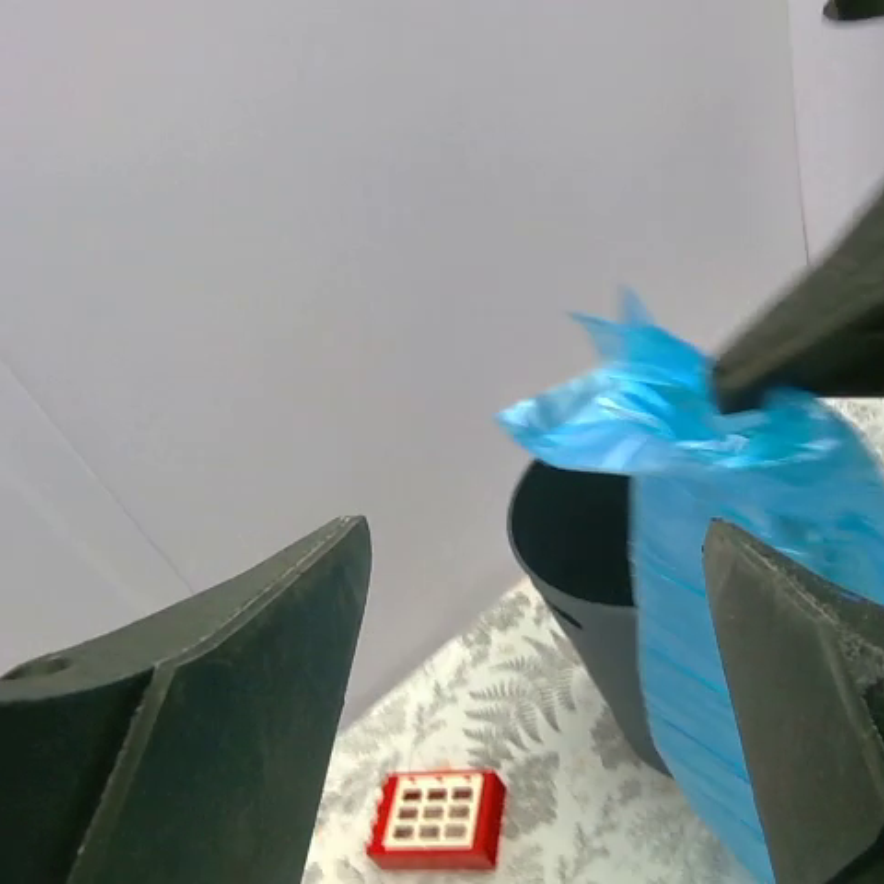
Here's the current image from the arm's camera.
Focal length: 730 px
> If the hand sits mid-frame, which side of it, right or left, has less room to spare because of the small blue trash bag at 785,470?
right
> If an object at the centre and the small blue trash bag at 785,470 were listed from right to left, would the small blue trash bag at 785,470 be listed before or after the centre object?
before
